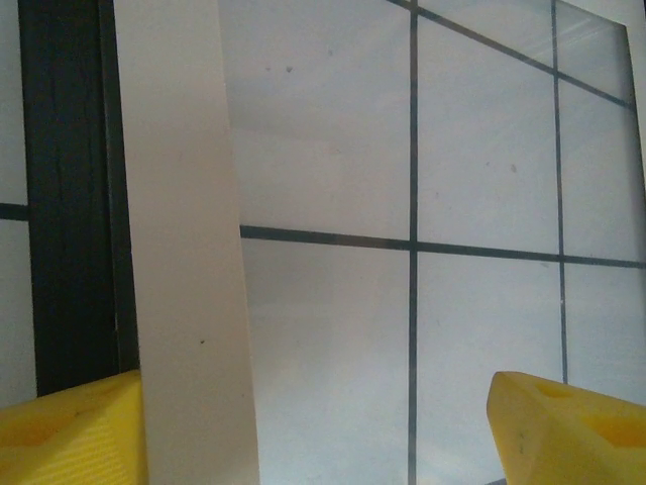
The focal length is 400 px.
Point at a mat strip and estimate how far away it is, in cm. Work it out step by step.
Position in the image: (182, 263)
Opposite edges: (132, 246), (239, 238)
Size in pixels = √((239 - 132)² + (246 - 238)²) = 107 px
Actual size ≈ 2.2 cm
Distance = focal length · actual size / size in pixels = 400 · 2.2 / 107 = 8.2 cm
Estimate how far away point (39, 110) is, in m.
0.097
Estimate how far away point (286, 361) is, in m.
0.127
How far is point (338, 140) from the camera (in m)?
0.143
